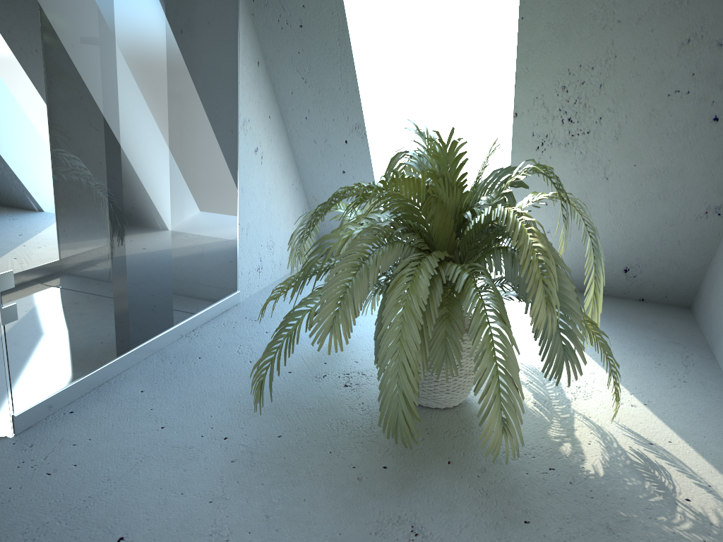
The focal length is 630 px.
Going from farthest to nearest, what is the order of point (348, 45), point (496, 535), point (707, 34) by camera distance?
point (348, 45) > point (707, 34) > point (496, 535)

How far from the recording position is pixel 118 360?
82.6 inches

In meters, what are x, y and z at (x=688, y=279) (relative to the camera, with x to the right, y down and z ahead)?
(1.58, 0.04, 3.03)

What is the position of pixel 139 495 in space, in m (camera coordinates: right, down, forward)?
(-0.54, 0.54, 1.52)

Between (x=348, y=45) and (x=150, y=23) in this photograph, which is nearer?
(x=150, y=23)

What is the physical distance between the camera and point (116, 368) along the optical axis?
2.09 m

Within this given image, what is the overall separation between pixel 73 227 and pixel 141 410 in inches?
22.9

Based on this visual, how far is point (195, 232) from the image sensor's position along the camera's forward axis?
2.43m

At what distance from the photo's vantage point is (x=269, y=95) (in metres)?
2.84

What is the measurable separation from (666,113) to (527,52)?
58cm

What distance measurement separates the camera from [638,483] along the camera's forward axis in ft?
5.55

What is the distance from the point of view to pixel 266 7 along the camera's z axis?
8.32ft

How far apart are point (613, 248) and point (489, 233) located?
1.45 meters

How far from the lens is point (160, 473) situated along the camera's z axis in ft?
5.27

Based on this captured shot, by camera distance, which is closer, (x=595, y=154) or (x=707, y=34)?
(x=707, y=34)

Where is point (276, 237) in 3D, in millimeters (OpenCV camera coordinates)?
(-426, -168, 3133)

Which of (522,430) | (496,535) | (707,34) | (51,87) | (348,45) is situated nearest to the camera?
(496,535)

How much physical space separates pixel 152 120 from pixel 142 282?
552 millimetres

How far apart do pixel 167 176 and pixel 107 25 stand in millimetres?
545

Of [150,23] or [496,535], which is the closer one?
[496,535]

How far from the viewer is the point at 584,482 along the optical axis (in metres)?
1.68

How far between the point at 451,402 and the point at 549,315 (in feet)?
1.91

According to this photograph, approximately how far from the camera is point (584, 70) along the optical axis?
234cm
